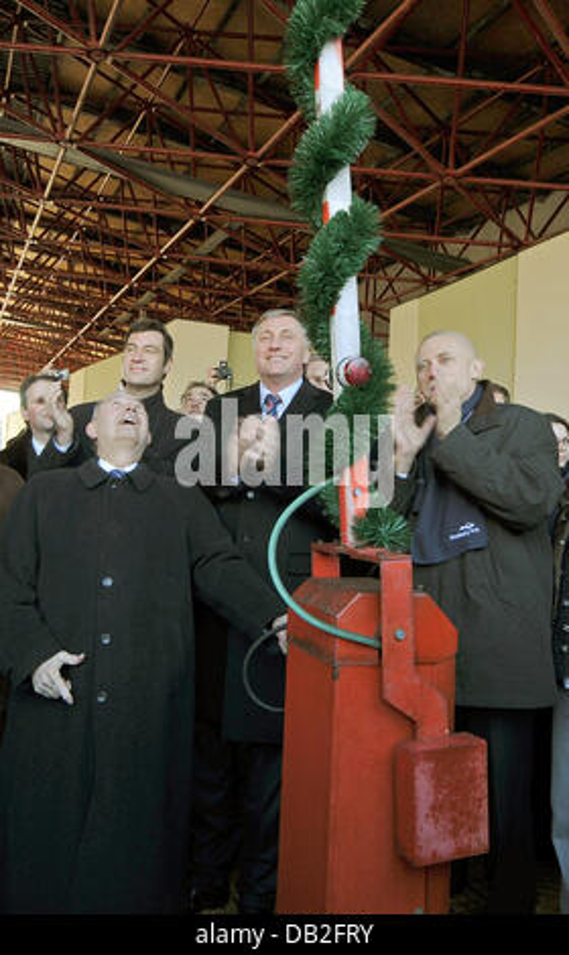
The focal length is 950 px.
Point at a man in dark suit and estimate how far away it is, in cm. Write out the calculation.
Location: (224, 647)
Edge pixels: (224, 903), (277, 309)
Apparent span = √((277 - 224)² + (903 - 309)²) = 596 px
True span ≈ 189.5 cm
Distance = focal length × true span / apparent span = 950 × 189.5 / 596 = 302.1 cm
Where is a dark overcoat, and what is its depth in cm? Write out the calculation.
Location: (255, 547)
Edge pixels: (234, 738), (303, 385)
Apparent span = √((303 - 234)² + (738 - 385)²) = 360 px
True span ≈ 113.5 cm
Distance = focal length × true span / apparent span = 950 × 113.5 / 360 = 299.5 cm
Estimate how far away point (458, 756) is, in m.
1.84
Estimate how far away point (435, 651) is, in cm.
190.9
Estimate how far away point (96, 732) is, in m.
2.60
